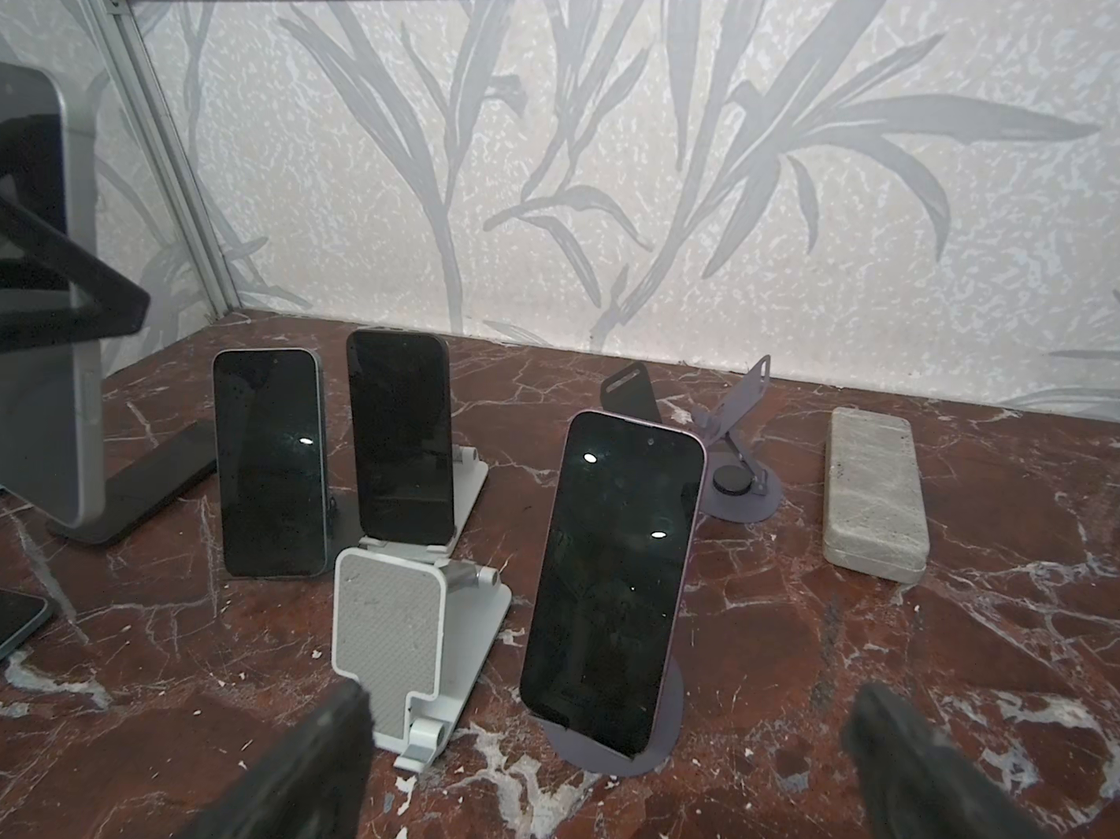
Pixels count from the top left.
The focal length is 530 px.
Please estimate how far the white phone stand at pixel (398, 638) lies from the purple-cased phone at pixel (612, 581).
The distance is about 118 millimeters.
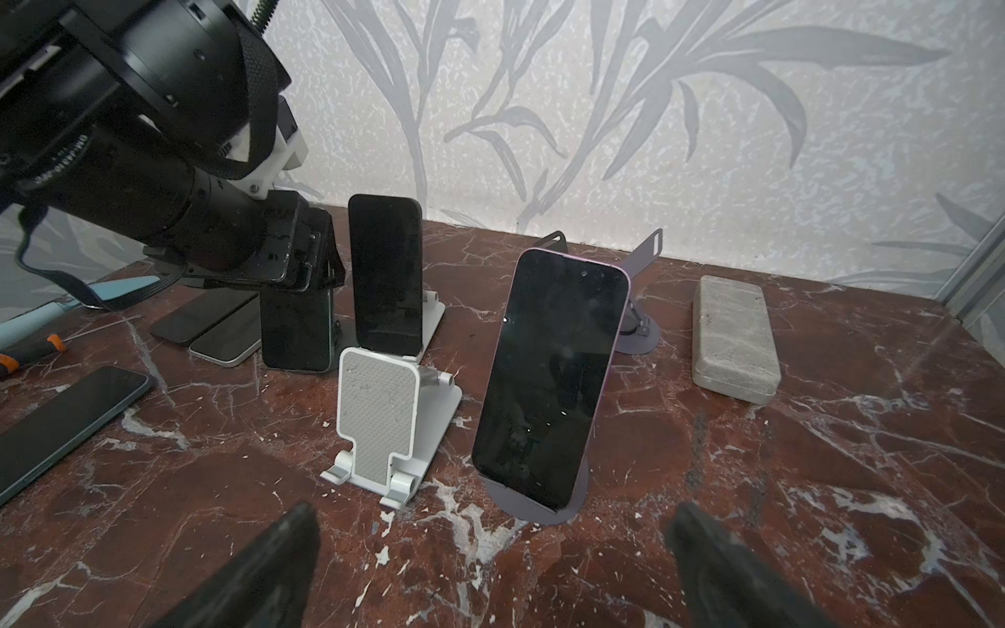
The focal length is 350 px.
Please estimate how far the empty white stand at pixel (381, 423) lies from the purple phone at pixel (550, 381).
The distance is about 125 millimeters.
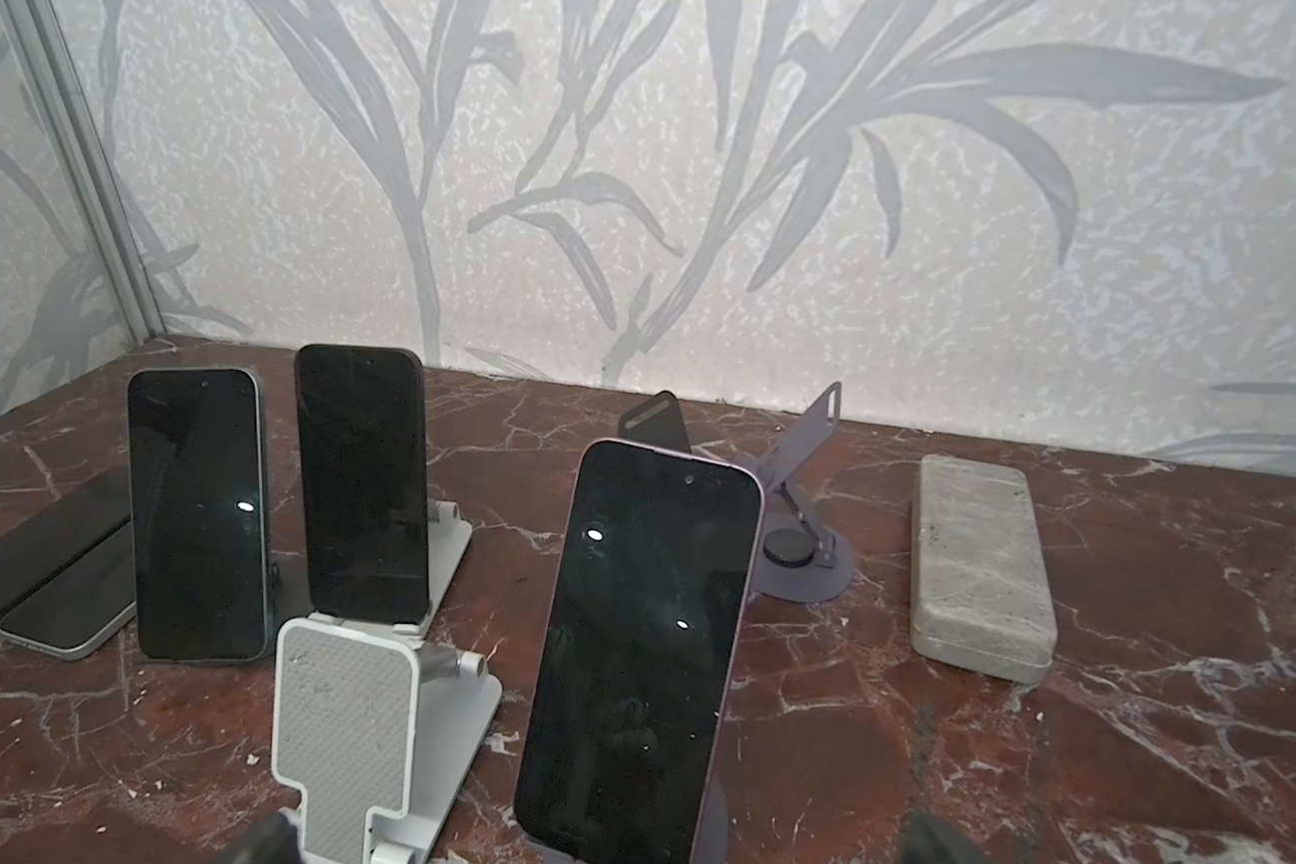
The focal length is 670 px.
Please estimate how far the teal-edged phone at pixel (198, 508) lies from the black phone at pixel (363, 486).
The distance is about 85 millimeters.
